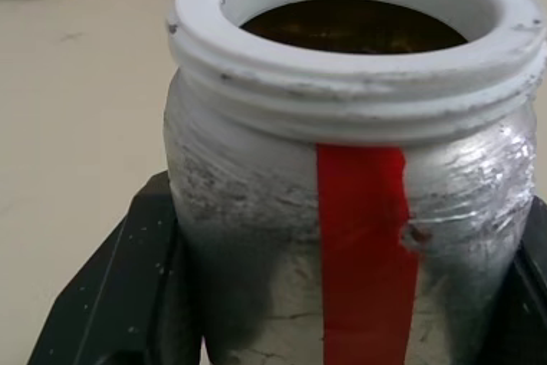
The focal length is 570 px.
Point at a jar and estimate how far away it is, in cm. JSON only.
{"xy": [352, 188], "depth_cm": 5.6}
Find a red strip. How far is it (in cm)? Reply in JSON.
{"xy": [368, 270], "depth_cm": 5.9}
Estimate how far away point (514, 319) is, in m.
0.067
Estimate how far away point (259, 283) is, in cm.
6.4
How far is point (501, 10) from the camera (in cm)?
6.5
